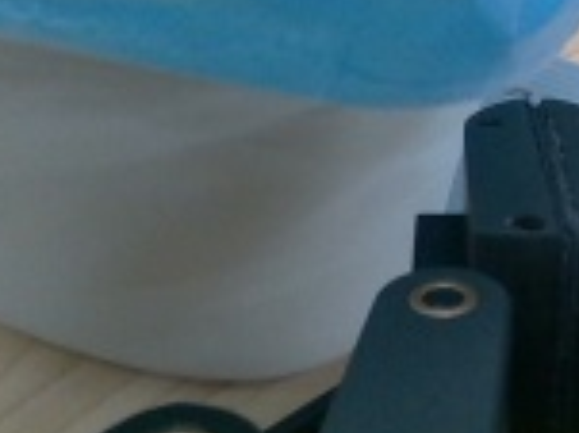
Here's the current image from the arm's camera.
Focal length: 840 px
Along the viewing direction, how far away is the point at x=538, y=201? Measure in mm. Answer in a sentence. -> The camera's distance to the point at x=538, y=201 comes out to 85 mm.
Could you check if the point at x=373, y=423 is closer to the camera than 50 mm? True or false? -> False.
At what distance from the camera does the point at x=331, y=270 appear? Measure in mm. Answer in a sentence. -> From where the picture was taken, the point at x=331, y=270 is about 166 mm away.
